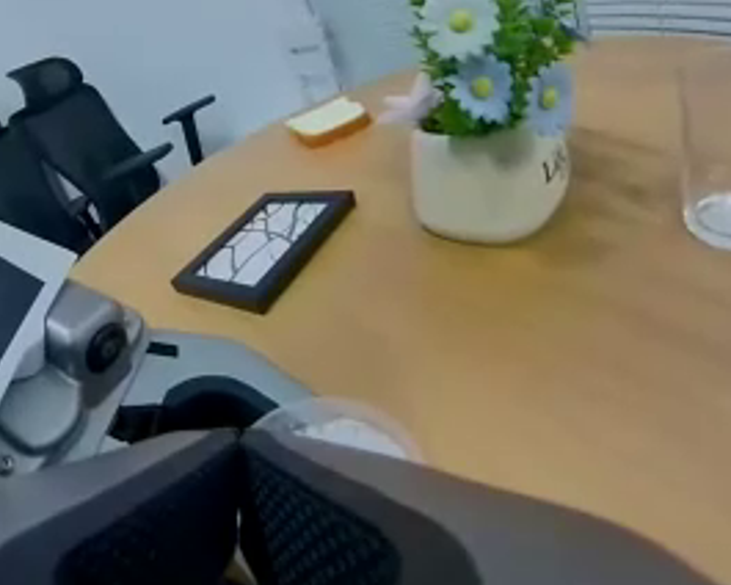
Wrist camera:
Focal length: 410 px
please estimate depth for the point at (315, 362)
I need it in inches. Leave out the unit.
10.0
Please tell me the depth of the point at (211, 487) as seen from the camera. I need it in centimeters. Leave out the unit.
8.9
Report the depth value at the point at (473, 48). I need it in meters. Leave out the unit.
0.174
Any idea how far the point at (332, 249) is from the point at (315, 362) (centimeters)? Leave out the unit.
11.8
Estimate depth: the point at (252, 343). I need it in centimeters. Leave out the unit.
28.0
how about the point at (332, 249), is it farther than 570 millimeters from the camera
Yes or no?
no
